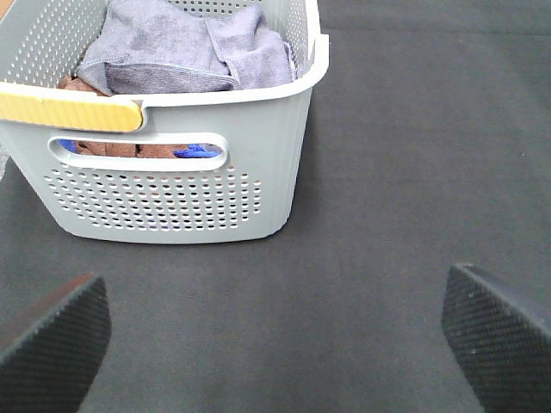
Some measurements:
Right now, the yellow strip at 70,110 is 7.9 inches from the gripper tips.
